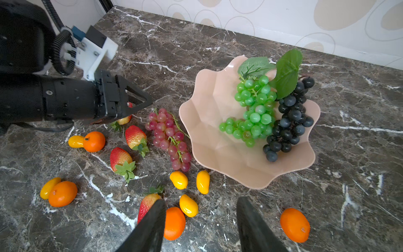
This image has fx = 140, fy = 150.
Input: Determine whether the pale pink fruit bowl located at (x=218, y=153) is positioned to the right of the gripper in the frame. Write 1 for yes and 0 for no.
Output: 1
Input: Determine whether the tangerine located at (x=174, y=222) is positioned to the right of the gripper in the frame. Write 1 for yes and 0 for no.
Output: 0
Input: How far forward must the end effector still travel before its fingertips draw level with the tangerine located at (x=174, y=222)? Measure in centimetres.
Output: 7.9 centimetres.
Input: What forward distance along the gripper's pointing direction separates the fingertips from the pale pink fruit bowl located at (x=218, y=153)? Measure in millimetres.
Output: About 163 millimetres along the axis.
